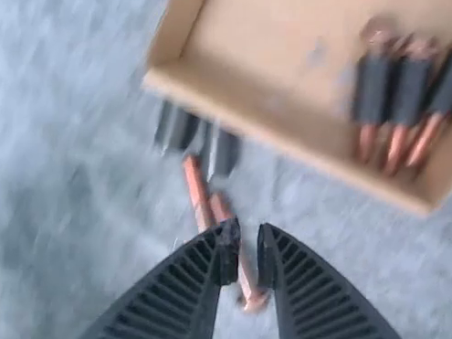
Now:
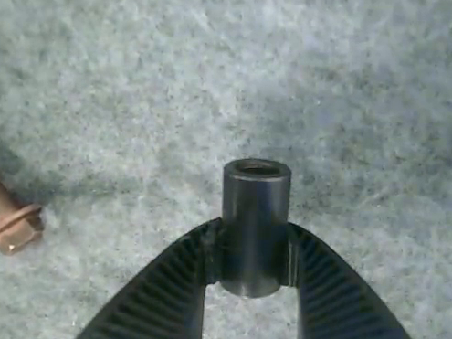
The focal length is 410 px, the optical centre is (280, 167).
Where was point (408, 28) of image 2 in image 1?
out of view
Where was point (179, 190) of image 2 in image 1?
hidden
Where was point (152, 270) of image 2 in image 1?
on the gripper
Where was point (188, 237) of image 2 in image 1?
on the gripper
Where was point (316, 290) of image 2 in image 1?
on the gripper
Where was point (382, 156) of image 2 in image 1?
out of view
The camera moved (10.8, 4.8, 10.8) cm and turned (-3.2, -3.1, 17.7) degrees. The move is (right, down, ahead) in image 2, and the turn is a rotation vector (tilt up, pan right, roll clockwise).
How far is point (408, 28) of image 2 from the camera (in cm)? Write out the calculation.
In image 1: out of view, so can't triangulate
Depth by eye ≈ 12.6 cm
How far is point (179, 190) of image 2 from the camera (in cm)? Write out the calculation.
In image 1: hidden, so can't triangulate
Depth by eye ≈ 14.1 cm
